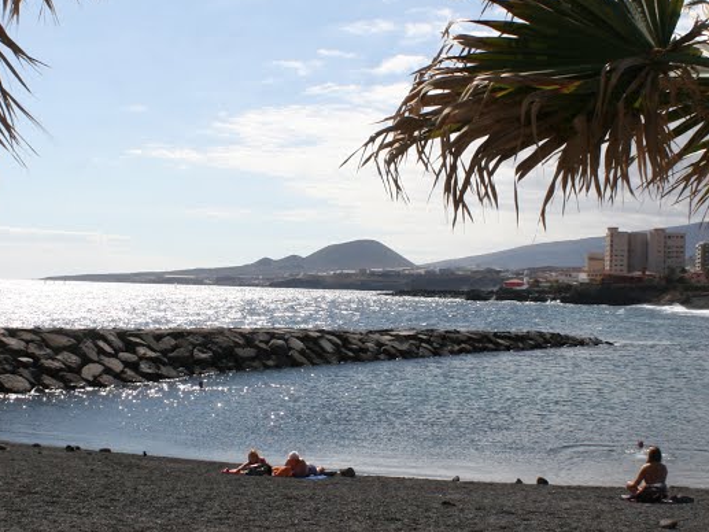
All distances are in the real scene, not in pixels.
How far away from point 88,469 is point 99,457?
7.02 feet

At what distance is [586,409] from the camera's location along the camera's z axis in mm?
31039

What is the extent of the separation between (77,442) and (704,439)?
1577cm

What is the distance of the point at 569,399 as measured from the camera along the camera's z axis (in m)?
33.7

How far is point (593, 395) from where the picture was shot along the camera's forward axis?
3552cm

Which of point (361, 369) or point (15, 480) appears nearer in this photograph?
point (15, 480)

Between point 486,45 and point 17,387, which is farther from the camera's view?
point 17,387

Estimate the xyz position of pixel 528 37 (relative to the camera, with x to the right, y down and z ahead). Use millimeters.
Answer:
(634, -835, 3475)

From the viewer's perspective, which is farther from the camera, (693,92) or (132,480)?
(132,480)

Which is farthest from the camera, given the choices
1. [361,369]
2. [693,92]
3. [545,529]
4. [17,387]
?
[361,369]

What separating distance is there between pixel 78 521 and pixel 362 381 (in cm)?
2882

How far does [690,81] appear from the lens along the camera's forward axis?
331cm

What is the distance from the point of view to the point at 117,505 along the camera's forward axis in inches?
416

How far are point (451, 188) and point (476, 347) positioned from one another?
58345mm

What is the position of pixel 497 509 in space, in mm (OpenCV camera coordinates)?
(1763, 3030, 11638)

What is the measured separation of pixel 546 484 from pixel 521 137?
12.9 meters

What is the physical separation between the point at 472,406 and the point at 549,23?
2791cm

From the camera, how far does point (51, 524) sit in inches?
363

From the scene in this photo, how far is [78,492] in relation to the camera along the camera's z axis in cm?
1118

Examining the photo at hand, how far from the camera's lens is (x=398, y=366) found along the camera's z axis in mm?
46451

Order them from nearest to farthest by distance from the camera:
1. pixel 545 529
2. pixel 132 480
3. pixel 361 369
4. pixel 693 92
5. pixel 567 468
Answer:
pixel 693 92, pixel 545 529, pixel 132 480, pixel 567 468, pixel 361 369

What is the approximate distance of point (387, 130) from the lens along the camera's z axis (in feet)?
12.3

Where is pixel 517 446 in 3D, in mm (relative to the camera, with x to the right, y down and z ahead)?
(3928, 4375, 22728)
